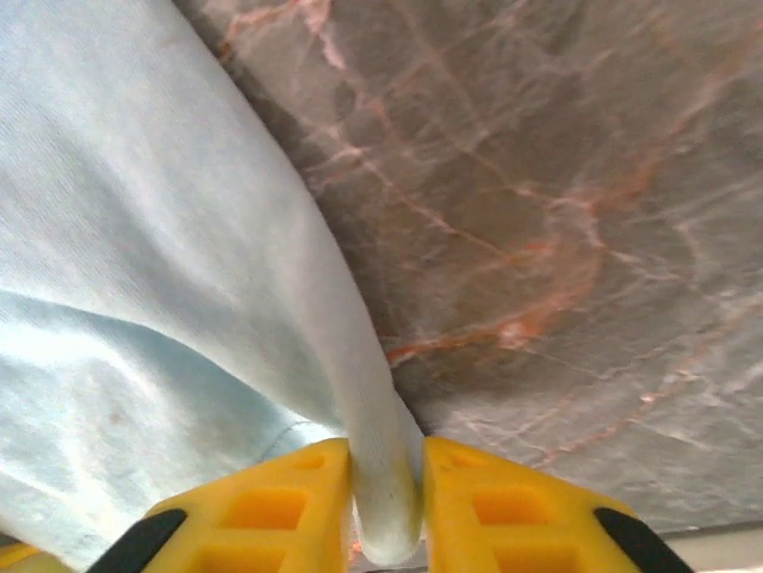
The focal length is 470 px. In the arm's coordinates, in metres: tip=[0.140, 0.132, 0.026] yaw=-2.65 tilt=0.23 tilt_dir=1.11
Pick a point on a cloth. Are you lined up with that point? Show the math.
Cloth: pixel (186, 331)
Going straight down, the gripper lands at: (388, 458)
Offset right in the picture ≈ -0.045 m
Offset up in the picture ≈ 0.018 m
Picture right, in the arm's axes = (cos(yaw), sin(yaw)) = (cos(-2.65), sin(-2.65)) = (-0.882, -0.472)
Picture up, in the arm's axes = (-sin(yaw), cos(yaw)) = (0.472, -0.882)
Move = offset right × picture right + offset up × picture up = -0.045 × (-0.882, -0.472) + 0.018 × (0.472, -0.882) = (0.048, 0.005) m
Target = tip + move = (0.140, 0.132) + (0.048, 0.005) = (0.188, 0.137) m
Length of the move = √(0.048² + 0.005²) = 0.048 m
Lined up (within 0.02 m)? 0.048 ≥ 0.02, so no
